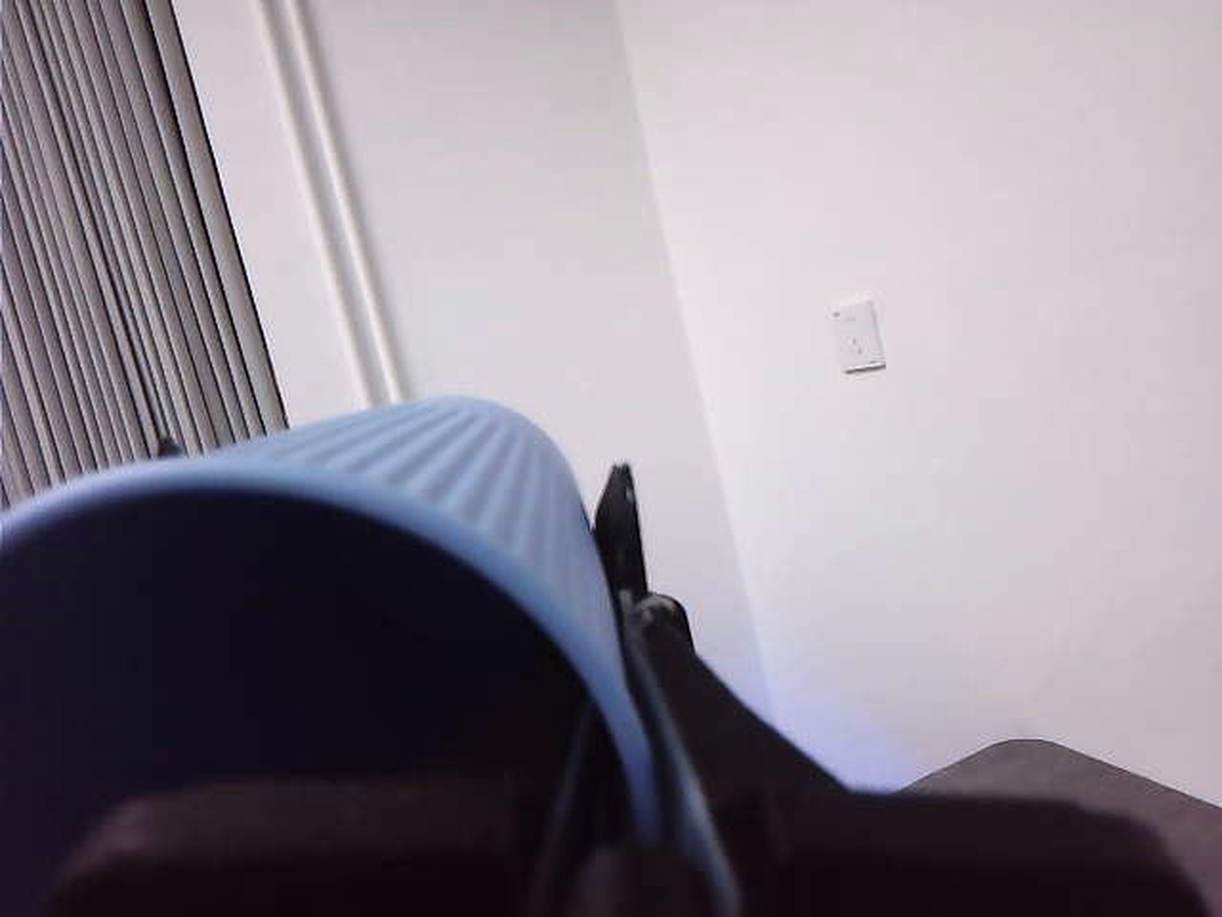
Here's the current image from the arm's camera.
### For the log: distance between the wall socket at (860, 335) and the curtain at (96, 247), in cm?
Looks like 114.4 centimeters.

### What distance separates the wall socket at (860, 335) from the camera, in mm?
1081 millimeters or so.

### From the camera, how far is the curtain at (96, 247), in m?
Somewhere near 1.325 meters.

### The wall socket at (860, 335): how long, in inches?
Probably 3.6 inches.

